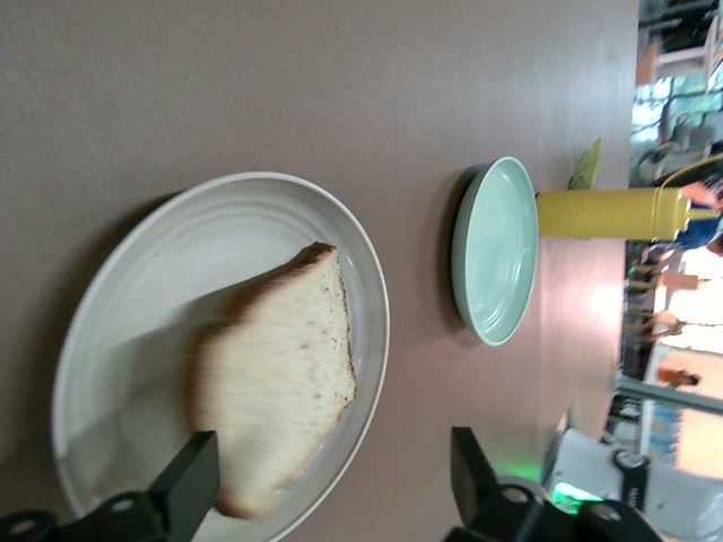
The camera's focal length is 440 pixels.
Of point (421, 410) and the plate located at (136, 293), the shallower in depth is the plate located at (136, 293).
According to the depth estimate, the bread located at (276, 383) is 18.6 cm from the camera.
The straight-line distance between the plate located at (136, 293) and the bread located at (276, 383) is 7.4 cm.
